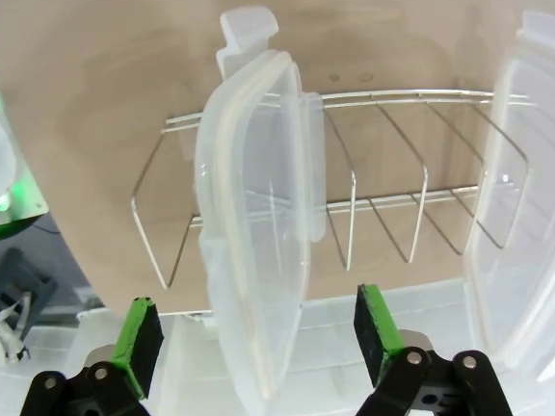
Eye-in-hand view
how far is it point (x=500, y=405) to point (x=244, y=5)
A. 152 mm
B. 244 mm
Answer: B.
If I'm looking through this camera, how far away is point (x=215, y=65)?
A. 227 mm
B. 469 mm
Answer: A.
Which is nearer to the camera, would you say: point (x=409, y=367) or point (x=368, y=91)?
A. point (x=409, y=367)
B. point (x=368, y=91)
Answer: A.
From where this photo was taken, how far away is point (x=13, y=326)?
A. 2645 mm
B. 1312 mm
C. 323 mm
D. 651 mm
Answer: B.
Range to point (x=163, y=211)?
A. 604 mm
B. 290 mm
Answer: B.
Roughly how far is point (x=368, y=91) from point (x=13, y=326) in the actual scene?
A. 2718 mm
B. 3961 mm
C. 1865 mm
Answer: C.
